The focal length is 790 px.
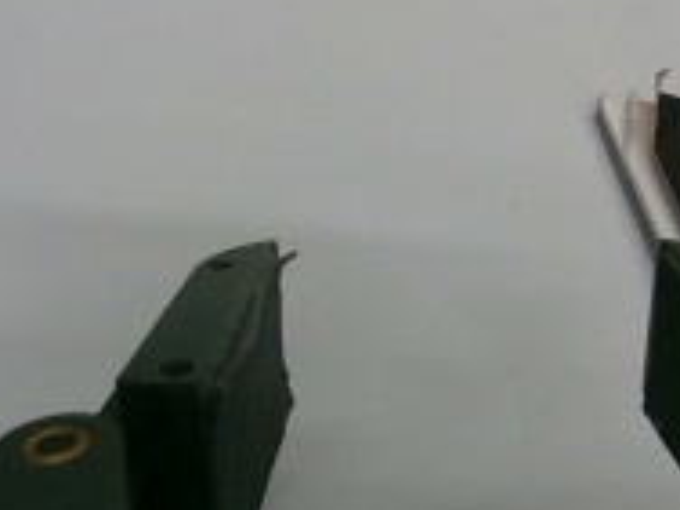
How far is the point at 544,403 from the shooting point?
0.446 ft

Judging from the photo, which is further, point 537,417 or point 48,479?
point 537,417

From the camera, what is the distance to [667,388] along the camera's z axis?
0.091 metres

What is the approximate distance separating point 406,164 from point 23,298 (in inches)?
3.15

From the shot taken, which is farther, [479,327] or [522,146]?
[522,146]

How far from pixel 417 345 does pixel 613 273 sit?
0.050 metres

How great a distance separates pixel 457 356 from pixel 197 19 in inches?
4.04

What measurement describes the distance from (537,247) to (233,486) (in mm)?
103

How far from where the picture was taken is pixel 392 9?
0.207m

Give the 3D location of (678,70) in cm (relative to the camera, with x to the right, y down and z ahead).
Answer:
(9.7, -5.3, 21.8)

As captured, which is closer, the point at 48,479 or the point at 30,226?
the point at 48,479

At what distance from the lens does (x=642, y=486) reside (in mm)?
129

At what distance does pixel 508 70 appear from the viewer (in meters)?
0.199

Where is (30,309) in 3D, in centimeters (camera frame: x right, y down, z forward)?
(-4.9, 0.9, 12.9)

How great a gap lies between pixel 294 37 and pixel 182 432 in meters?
0.138

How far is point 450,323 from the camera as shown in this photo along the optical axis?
0.470ft

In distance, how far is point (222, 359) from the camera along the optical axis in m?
0.072

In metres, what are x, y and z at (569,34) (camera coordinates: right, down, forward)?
(0.065, -0.063, 0.217)

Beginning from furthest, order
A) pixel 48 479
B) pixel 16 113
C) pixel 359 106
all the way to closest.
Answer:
pixel 359 106, pixel 16 113, pixel 48 479

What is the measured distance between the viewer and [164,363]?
7.2 centimetres

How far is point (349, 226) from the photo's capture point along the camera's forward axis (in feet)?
0.505

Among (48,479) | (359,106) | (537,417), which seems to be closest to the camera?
(48,479)
